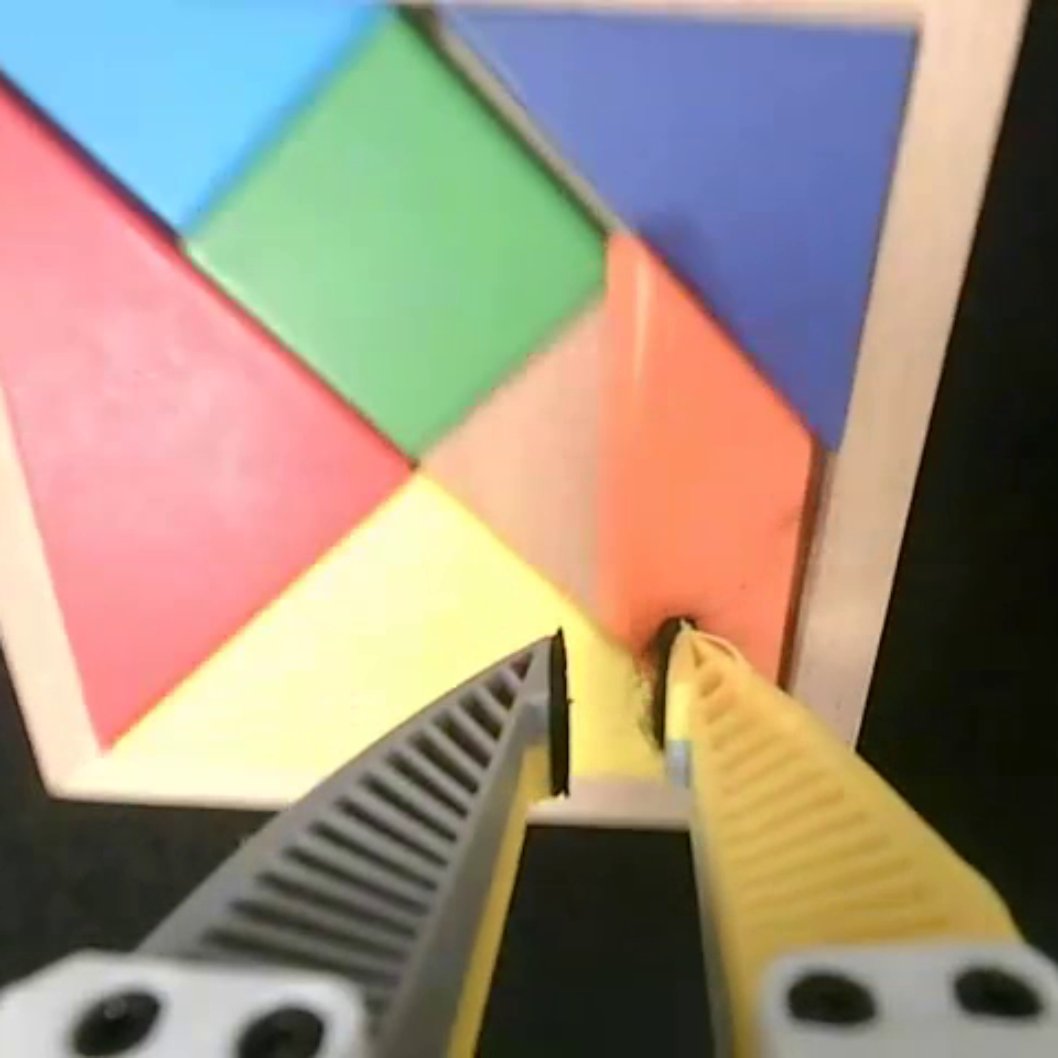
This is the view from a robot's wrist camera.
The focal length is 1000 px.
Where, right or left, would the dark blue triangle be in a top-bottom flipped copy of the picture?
Right
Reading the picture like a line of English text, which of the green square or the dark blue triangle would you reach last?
The dark blue triangle
